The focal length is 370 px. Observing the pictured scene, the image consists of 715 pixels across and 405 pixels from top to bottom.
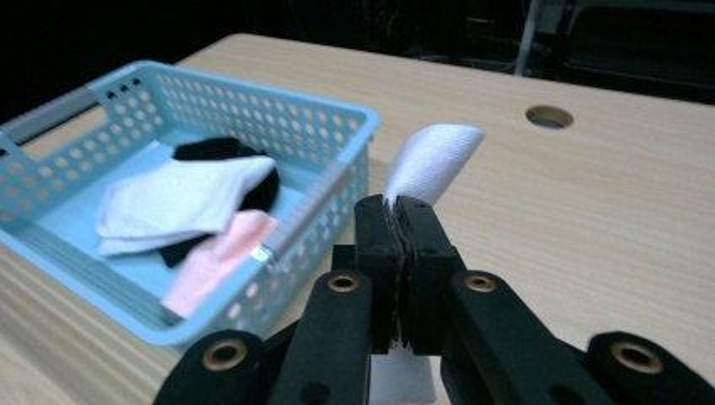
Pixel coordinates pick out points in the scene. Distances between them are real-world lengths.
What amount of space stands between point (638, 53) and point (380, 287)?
1.173 metres

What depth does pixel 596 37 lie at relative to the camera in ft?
3.239

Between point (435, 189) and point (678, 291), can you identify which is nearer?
point (435, 189)

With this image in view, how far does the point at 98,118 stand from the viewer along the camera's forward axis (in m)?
0.487

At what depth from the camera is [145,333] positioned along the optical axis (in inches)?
6.52

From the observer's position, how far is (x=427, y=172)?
12.4 centimetres

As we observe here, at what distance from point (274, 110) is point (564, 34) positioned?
988 mm

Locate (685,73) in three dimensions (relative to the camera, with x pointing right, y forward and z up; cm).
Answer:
(76.6, 85.0, 30.0)

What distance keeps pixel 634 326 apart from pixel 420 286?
0.239 meters

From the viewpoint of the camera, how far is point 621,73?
905mm

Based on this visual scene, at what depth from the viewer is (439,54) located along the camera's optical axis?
1.922m

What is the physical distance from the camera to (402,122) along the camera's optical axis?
0.421 meters

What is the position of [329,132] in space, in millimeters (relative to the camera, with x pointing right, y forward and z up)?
(-23, 314, 60)

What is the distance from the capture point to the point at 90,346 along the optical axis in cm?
25.2

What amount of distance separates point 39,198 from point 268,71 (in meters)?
0.323

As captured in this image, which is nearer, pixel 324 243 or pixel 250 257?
pixel 250 257

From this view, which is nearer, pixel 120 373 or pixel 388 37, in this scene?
pixel 120 373

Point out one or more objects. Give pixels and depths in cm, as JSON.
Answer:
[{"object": "white cloth", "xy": [434, 156], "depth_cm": 12.4}]
